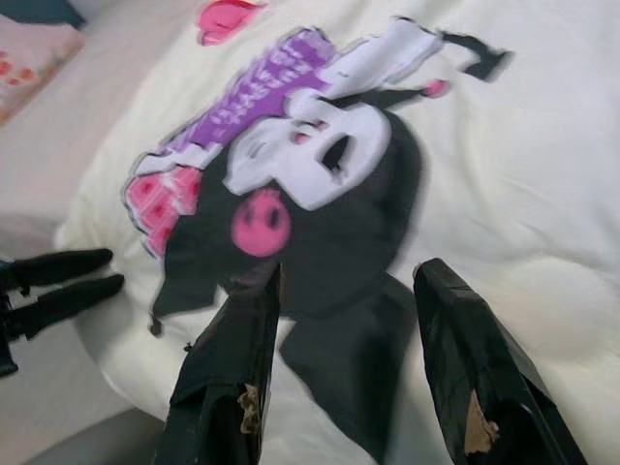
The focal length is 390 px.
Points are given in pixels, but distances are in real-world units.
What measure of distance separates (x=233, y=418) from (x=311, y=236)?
0.127 meters

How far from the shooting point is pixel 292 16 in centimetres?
28.1

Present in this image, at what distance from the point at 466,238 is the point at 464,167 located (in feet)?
0.098

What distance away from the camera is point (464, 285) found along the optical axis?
0.295 ft

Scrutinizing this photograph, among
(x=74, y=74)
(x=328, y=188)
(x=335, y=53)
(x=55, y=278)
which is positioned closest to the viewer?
(x=328, y=188)

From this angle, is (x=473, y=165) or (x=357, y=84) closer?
(x=473, y=165)

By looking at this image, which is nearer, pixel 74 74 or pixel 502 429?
pixel 502 429

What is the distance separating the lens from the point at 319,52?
244mm

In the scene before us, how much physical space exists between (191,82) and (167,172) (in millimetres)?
88

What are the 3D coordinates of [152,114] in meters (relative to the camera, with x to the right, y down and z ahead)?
(-0.132, -0.096, 0.331)

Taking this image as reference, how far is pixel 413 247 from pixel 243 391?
0.108 meters

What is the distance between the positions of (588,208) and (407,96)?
101 mm

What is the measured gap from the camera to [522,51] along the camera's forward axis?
0.544ft

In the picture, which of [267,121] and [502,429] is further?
[267,121]

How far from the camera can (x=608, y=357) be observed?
0.337 ft

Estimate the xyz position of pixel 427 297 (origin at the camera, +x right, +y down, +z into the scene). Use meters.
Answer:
(0.029, 0.017, 0.094)

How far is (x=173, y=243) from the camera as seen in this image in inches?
9.91

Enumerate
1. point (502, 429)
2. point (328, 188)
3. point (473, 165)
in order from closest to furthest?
point (502, 429)
point (473, 165)
point (328, 188)

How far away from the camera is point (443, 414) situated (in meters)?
0.082

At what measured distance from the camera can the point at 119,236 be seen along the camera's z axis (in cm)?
30.1

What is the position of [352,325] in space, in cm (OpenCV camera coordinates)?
(1.7, 3.8, 15.7)

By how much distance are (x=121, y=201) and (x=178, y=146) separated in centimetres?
6.6

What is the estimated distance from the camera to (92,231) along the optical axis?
331 millimetres
